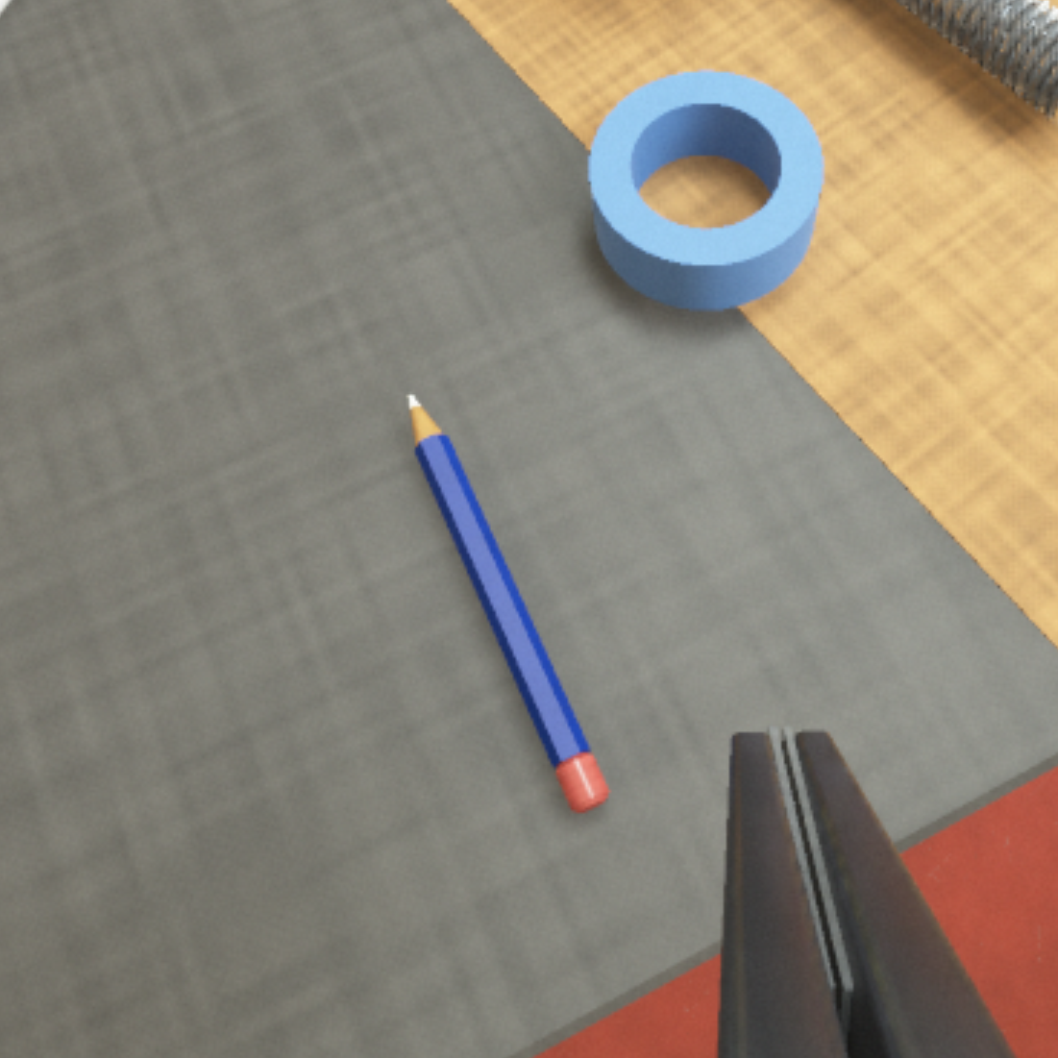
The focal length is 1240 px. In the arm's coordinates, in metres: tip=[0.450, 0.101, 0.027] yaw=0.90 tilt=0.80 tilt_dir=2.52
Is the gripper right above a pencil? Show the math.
Pencil: at (508, 618)
Going straight down, the gripper lands at: (740, 848)
Error right in the image ≈ -0.042 m
Error up in the image ≈ 0.040 m
Image right, in the arm's axes = (cos(yaw), sin(yaw)) = (cos(0.90), sin(0.90)) = (0.622, 0.783)
Image up, in the arm's axes = (-sin(yaw), cos(yaw)) = (-0.783, 0.622)
Move = error right × image right + error up × image up = -0.042 × (0.622, 0.783) + 0.040 × (-0.783, 0.622) = (-0.057, -0.008) m
Goal = tip + move = (0.450, 0.101) + (-0.057, -0.008) = (0.393, 0.093) m
Distance to move = √((-0.057)² + (-0.008)²) = 0.058 m
Lined up (within 0.02 m)? 0.058 ≥ 0.02, so no
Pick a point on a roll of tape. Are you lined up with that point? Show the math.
Roll of tape: at (704, 131)
Going straight down, the gripper lands at: (740, 848)
Error right in the image ≈ -0.001 m
Error up in the image ≈ 0.150 m
Image right, in the arm's axes = (cos(yaw), sin(yaw)) = (cos(0.90), sin(0.90)) = (0.622, 0.783)
Image up, in the arm's axes = (-sin(yaw), cos(yaw)) = (-0.783, 0.622)
Move = error right × image right + error up × image up = -0.001 × (0.622, 0.783) + 0.150 × (-0.783, 0.622) = (-0.118, 0.093) m
Goal = tip + move = (0.450, 0.101) + (-0.118, 0.093) = (0.332, 0.194) m
Distance to move = √((-0.118)² + 0.093²) = 0.150 m
Lined up (within 0.02 m)? 0.150 ≥ 0.02, so no
